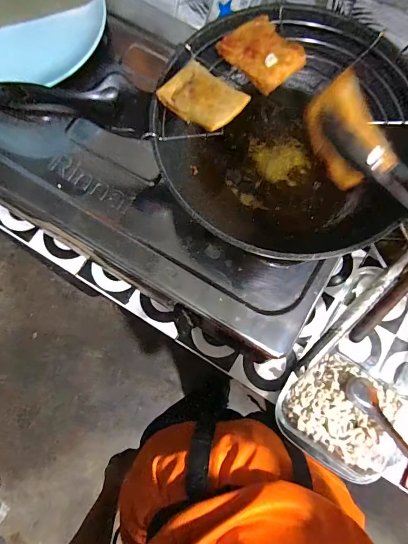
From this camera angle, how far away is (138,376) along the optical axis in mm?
1258

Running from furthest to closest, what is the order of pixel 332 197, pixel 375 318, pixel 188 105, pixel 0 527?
pixel 0 527, pixel 375 318, pixel 332 197, pixel 188 105

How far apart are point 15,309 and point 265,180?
1.16 meters

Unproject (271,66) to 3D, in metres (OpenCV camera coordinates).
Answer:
(0.070, -0.214, 0.356)

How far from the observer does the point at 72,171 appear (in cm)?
47.7

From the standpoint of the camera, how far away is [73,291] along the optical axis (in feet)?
4.22

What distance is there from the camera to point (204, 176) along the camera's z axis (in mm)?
435

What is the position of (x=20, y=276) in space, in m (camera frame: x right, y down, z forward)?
(-0.696, 0.015, 1.296)

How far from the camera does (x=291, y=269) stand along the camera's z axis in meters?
0.45

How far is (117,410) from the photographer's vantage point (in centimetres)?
123.5

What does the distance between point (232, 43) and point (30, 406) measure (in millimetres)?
1314

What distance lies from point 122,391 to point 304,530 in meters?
1.01

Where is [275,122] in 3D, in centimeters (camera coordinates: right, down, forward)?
(9.5, -19.8, 45.2)

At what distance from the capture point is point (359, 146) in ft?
1.02

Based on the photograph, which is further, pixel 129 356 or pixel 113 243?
pixel 129 356

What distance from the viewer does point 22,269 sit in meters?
1.30

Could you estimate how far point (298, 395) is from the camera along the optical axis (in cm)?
50.0

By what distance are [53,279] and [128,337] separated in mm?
355

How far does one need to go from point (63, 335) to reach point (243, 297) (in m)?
1.03

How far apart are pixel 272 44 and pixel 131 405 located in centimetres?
118.2

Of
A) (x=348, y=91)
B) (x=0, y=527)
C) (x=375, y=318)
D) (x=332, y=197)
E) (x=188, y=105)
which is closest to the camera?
(x=348, y=91)

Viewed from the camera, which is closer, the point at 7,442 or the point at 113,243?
the point at 113,243

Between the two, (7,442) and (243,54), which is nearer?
(243,54)
